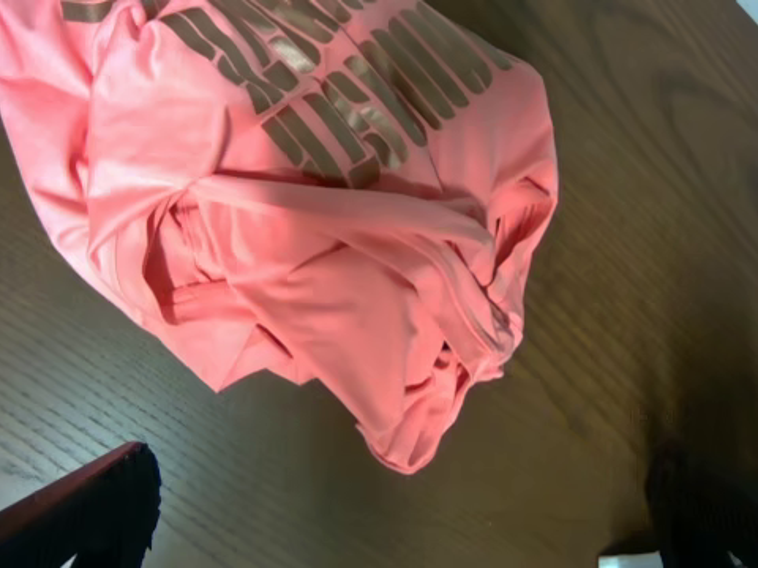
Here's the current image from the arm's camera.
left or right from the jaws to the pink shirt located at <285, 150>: left
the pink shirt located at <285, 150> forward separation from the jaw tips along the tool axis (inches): 8
